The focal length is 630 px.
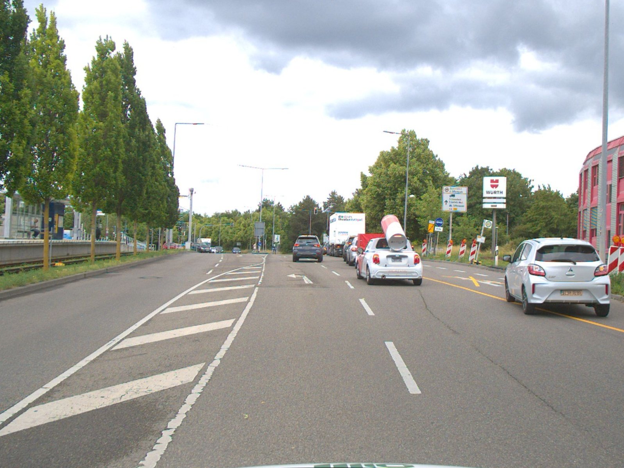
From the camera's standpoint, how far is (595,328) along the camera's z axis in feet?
34.2

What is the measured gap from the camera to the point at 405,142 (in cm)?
6538

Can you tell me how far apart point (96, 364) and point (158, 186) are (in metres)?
36.7

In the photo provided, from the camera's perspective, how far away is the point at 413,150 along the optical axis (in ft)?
212

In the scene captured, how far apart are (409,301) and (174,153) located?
151 ft

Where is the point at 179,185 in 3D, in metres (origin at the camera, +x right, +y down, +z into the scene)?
(-11.32, -3.93, 54.09)

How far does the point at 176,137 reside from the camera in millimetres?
57398

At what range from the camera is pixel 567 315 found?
39.5 feet

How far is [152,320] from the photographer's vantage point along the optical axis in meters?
10.6

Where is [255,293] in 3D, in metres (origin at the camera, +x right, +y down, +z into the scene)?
(-1.40, 1.39, 15.61)

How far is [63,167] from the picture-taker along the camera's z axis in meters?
21.2

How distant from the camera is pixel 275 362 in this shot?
740 centimetres

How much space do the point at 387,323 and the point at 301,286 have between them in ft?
23.5

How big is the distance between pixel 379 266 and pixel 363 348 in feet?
35.4

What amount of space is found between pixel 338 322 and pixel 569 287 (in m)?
4.45

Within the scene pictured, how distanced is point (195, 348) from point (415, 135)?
194 feet

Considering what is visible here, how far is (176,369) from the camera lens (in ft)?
23.1

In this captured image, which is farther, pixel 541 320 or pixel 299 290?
pixel 299 290

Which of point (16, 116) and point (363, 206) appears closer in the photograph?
point (16, 116)

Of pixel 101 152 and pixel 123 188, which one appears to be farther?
pixel 123 188

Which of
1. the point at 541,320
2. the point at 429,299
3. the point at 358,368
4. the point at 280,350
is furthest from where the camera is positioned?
the point at 429,299

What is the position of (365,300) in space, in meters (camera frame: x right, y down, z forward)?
(1.23, 1.45, 14.39)

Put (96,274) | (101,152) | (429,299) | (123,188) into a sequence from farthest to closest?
(123,188) > (101,152) > (96,274) > (429,299)
